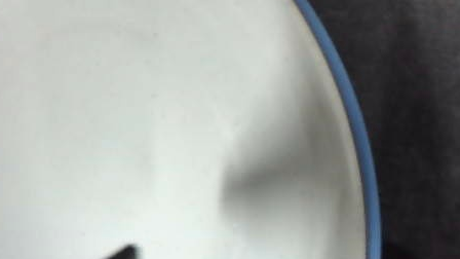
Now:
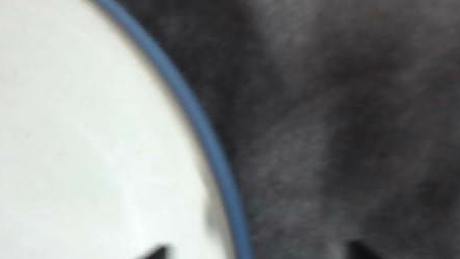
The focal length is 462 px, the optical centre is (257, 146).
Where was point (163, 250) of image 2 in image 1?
on the gripper
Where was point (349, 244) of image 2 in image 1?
on the gripper
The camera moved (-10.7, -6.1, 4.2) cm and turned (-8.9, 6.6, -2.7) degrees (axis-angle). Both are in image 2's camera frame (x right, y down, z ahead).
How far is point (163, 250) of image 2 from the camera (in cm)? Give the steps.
Same point in image 1: it moves with the camera, so can't triangulate
Depth by eye ≈ 11.8 cm
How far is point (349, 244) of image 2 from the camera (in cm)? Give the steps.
Same point in image 1: it moves with the camera, so can't triangulate
Depth by eye ≈ 12.5 cm
